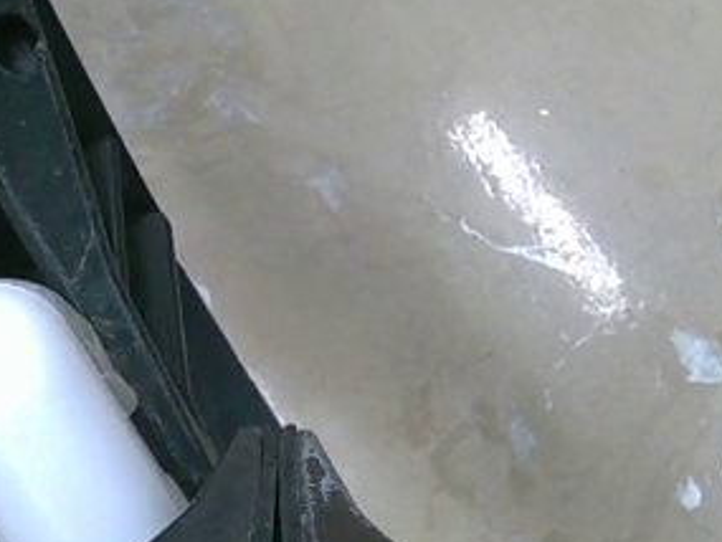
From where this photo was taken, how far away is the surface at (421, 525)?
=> 36.1 cm
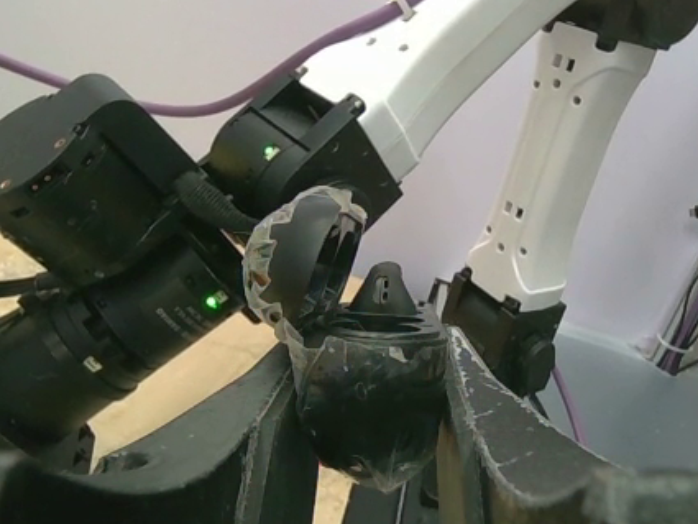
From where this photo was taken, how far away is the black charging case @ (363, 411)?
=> 9.6 cm
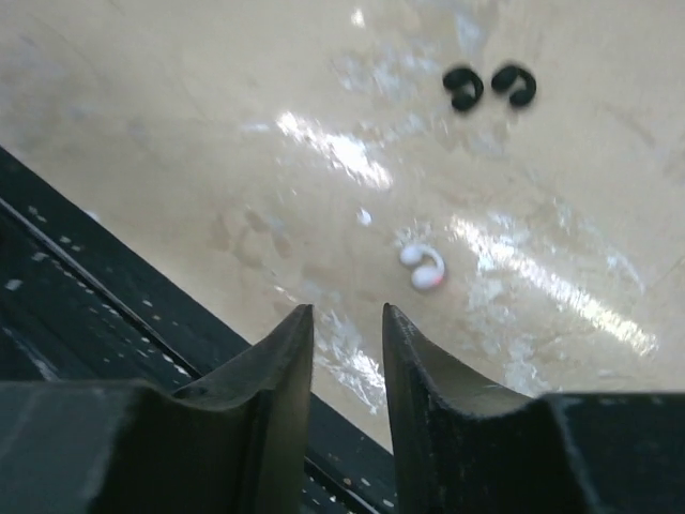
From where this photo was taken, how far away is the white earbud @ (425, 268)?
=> 24.2 cm
